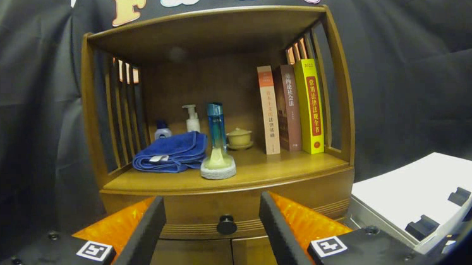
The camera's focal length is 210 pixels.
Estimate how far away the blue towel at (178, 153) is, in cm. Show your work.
Actual span ≈ 20.0 cm
Edges: (132, 162), (205, 148)
Span in the image = √((205 − 132)² + (162 − 148)²) = 74 px
Depth = focal length × actual span / span in the image = 210 × 20.0 / 74 = 56.8 cm
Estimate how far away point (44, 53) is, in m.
0.871
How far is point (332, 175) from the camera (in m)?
0.353
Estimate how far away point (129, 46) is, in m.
0.513
